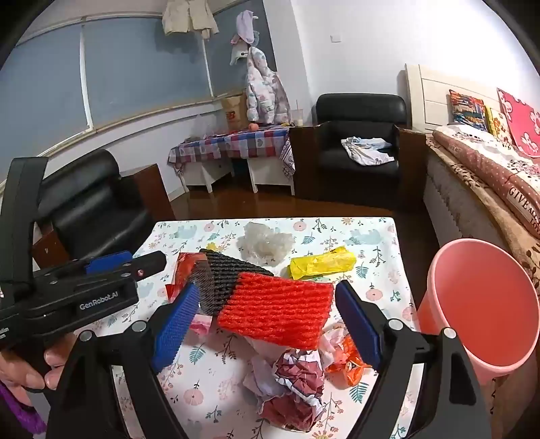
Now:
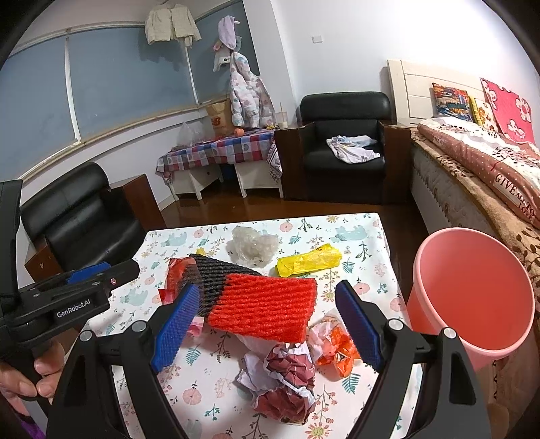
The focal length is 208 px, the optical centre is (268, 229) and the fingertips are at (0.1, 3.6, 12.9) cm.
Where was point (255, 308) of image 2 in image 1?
[268, 310]
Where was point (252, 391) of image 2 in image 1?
[258, 396]
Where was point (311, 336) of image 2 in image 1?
[323, 343]
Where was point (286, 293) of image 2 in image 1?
[302, 297]
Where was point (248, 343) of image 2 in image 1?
[257, 346]
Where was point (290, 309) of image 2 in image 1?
[305, 314]
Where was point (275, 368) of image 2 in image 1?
[285, 374]
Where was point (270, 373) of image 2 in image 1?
[278, 379]
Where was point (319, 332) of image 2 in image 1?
[331, 339]
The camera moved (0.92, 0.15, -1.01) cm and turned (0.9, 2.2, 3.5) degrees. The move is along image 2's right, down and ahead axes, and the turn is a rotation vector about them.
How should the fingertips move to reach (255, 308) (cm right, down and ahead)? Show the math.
Same point in image 1: (268, 310)
Lens distortion: too large to triangulate
Depth by eye ~ 17.3 cm
Right of the camera ~ -1.1 cm
Down from the camera ~ 6.9 cm
From the fingertips = (right, down, depth) - fingertips = (-1.1, 6.9, 17.3) - (0.1, 3.6, 12.9) = (-1.2, 3.3, 4.4) cm
If I closed now, would that point be between the fingertips? no
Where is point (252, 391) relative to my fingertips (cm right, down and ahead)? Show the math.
Same point in image 1: (258, 396)
Lens distortion: too large to triangulate
Depth by eye ~ 15.0 cm
Right of the camera ~ -1.4 cm
Down from the camera ~ 15.1 cm
From the fingertips = (right, down, depth) - fingertips = (-1.4, 15.1, 15.0) - (0.1, 3.6, 12.9) = (-1.5, 11.5, 2.1) cm
If I closed now, would that point be between the fingertips? no
